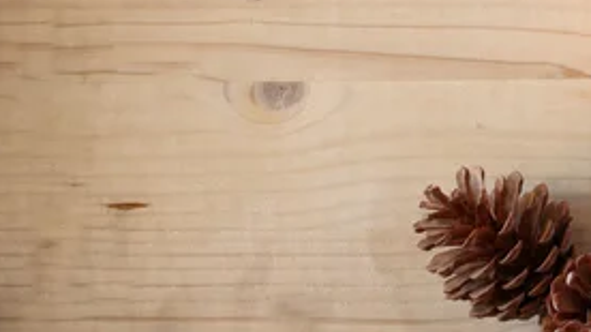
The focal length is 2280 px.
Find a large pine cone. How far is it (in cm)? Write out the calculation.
Position in the image: (495, 243)
Endpoints: (427, 191), (549, 283)
Size in the image = sqrt((549 - 427)^2 + (283 - 191)^2) = 153 px
Actual size ≈ 6.3 cm
Depth = focal length * actual size / size in the image = 2280 * 6.3 / 153 = 93.9 cm
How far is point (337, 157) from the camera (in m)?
0.985
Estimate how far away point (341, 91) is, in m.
0.981
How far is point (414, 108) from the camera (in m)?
0.980
